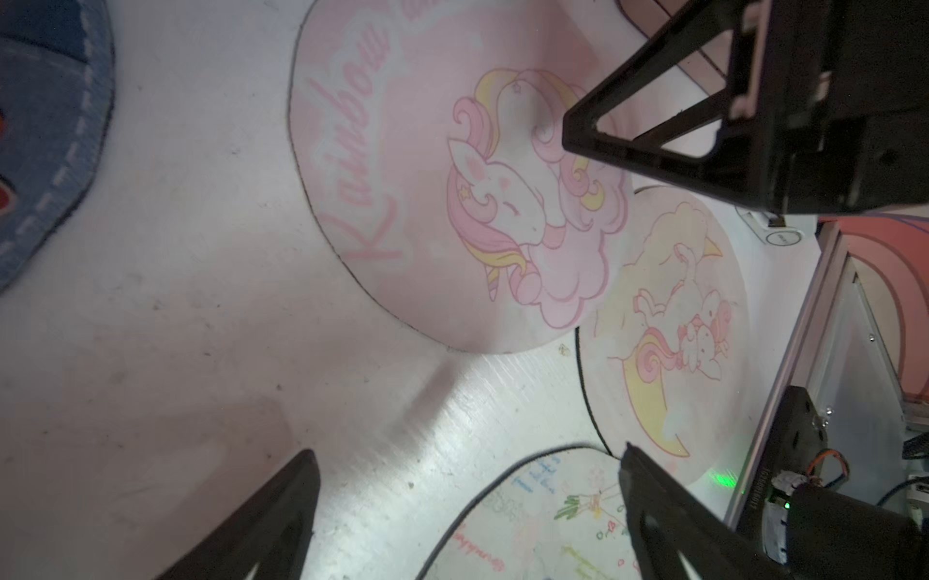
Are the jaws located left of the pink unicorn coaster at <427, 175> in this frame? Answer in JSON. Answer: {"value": false}
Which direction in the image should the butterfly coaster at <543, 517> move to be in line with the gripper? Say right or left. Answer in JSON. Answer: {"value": "left"}
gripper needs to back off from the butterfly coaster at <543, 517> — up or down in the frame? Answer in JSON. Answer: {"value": "up"}
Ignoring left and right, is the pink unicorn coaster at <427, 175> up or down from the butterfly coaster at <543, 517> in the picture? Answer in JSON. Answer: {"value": "up"}
